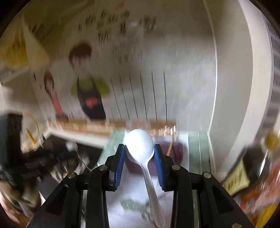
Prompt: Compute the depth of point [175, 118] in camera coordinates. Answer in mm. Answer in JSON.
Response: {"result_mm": 401}

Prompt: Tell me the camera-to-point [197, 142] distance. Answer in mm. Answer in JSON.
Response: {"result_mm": 374}

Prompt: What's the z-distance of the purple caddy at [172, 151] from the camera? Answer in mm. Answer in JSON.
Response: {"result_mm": 327}

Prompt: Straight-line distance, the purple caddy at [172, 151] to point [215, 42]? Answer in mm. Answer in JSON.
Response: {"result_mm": 383}

